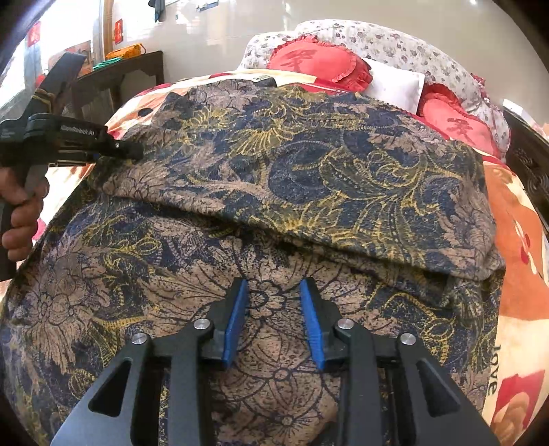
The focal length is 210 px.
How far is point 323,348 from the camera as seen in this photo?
0.066 meters

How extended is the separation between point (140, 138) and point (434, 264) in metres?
0.304

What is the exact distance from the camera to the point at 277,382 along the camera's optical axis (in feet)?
0.254

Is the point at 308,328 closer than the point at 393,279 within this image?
Yes

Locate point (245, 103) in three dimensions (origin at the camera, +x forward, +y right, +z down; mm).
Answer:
(238, -38, -166)

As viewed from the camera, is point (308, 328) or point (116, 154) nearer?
point (308, 328)

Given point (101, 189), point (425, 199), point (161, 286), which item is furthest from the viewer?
point (101, 189)

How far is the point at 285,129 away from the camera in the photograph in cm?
20.8

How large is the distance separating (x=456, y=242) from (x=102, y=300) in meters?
0.246

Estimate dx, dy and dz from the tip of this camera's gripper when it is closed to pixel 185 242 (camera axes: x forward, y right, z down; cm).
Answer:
(0.3, -6.1, -2.9)

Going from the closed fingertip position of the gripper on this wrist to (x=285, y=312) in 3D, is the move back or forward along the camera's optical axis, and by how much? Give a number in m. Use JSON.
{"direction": "back", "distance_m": 0.025}

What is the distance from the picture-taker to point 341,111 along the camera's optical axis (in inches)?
8.19

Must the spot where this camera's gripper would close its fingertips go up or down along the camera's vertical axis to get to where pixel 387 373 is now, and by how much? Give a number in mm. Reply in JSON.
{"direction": "down", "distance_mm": 17}

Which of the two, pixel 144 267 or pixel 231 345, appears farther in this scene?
pixel 144 267

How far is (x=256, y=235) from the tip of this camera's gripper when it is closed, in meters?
0.036

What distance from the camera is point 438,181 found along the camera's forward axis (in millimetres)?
145

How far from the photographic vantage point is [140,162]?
0.624 feet

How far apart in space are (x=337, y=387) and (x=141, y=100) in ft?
1.840

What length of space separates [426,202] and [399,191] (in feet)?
0.080

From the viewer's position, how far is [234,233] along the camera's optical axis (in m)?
0.137

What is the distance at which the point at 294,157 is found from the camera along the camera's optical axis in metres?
0.179

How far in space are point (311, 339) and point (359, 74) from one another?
2.365ft

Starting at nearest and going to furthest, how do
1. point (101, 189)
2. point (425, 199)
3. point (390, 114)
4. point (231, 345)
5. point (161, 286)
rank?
1. point (231, 345)
2. point (161, 286)
3. point (425, 199)
4. point (101, 189)
5. point (390, 114)

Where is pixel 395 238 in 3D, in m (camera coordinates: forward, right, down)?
(0.121, 0.079, 0.005)

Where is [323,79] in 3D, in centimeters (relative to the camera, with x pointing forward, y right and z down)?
(40.7, 11.9, -36.5)

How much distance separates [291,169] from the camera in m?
0.169

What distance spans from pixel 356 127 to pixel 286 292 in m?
0.184
